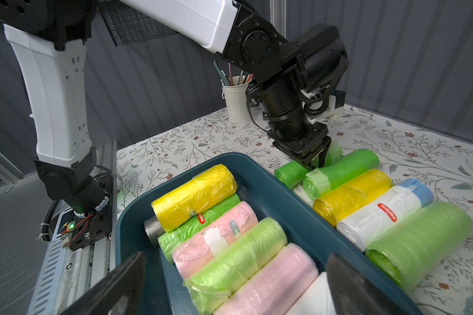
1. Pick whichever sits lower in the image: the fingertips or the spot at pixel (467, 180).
the fingertips
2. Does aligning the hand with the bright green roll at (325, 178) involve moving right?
yep
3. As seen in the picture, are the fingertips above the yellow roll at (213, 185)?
nope
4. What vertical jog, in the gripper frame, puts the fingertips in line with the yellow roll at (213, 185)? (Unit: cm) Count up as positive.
-8.0
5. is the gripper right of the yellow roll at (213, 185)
yep
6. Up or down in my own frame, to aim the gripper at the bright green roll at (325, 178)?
down
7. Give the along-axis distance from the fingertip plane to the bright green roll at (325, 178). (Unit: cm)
21.1
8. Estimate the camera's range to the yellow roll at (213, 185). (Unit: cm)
29.9
